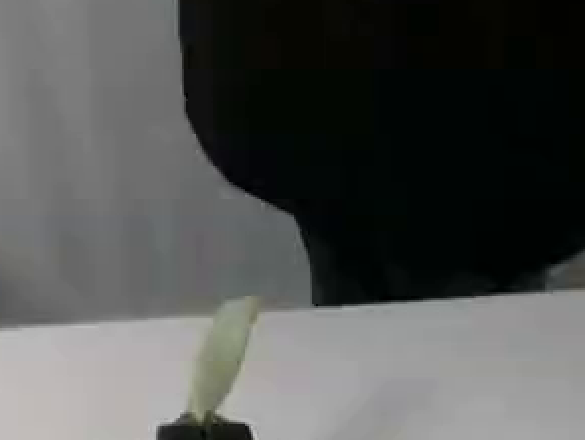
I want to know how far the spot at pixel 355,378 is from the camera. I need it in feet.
The depth is 1.4 feet.
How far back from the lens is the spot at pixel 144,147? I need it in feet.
It's about 5.7 feet away.
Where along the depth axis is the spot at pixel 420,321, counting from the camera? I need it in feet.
1.6 feet.
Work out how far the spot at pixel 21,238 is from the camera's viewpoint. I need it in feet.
Somewhere near 6.0 feet.
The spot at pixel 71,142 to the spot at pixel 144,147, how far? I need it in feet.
Approximately 0.6 feet.
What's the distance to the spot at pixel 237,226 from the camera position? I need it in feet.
The spot at pixel 237,226 sits about 6.0 feet away.
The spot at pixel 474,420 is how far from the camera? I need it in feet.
It's about 1.3 feet away.
